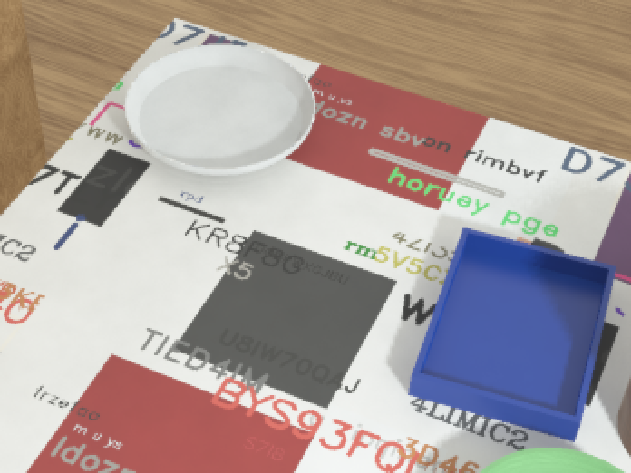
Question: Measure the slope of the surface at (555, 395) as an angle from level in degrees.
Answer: 0

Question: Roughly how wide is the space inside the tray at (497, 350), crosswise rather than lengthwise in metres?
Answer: 0.10

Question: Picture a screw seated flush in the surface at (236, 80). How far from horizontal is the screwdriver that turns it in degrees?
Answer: 90

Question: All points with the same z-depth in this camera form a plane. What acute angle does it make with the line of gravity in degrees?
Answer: 46

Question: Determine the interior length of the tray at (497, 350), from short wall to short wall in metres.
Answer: 0.12

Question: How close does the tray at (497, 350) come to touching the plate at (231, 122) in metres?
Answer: 0.14

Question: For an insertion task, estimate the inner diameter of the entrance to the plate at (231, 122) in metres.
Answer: 0.14

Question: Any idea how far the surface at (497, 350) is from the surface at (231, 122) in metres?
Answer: 0.27

